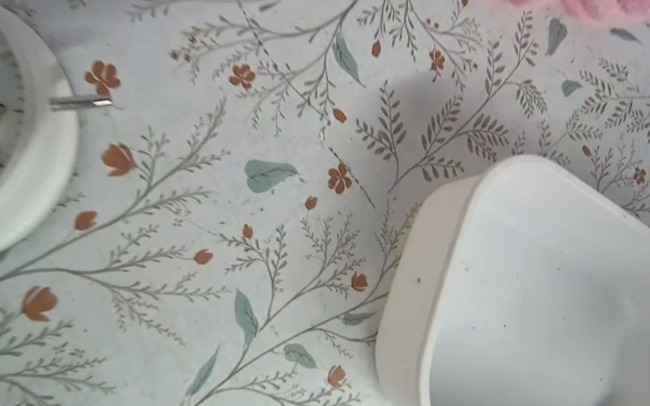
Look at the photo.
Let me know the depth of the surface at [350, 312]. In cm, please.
The camera is separated from the surface at [350, 312] by 26.5 cm.
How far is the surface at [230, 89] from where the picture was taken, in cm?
Seen from the camera, the surface at [230, 89] lies at a depth of 24.3 cm.
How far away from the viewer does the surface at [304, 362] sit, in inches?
Relative to the camera, the surface at [304, 362] sits at a depth of 10.0 in.
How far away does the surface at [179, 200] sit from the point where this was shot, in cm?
In camera coordinates, the surface at [179, 200] has a depth of 23.1 cm.
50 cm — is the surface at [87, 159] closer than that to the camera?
Yes
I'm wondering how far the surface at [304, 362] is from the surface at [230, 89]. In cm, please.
As the crow flies, the surface at [230, 89] to the surface at [304, 362] is 14.5 cm.
